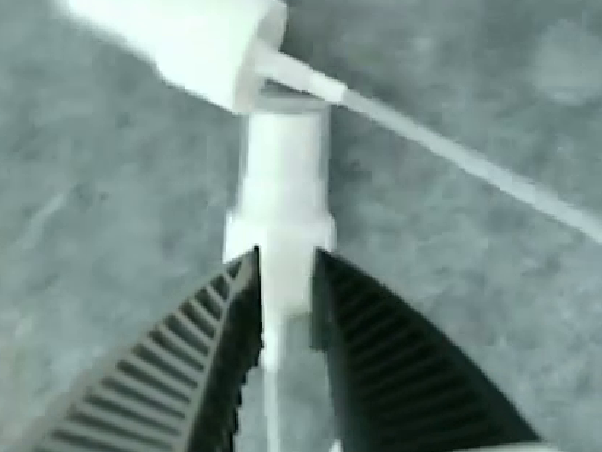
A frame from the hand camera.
Query: Can you tell how far the surface at (352, 64) is from the camera? Roughly is fine. Say it as you would aloud.
Result: fourteen centimetres
Query: depth from camera for the surface at (486, 308)
Roughly is fine. Say it as you would aloud.
Result: fifteen centimetres
Query: Please tell me the depth of the surface at (440, 212) as seen from the camera. Roughly is fine. Say it as you would aloud.
Result: fourteen centimetres
Query: Between the surface at (346, 290) and the surface at (91, 422), what's closest to the camera?
Result: the surface at (91, 422)
Query: How far into the scene is the surface at (382, 339), counting from the camera? Roughly is fine. Say it as you would aloud.
Result: ten centimetres
Query: In this image, is the surface at (451, 404) over 5 centimetres away from the camera? Yes or no?
Result: yes
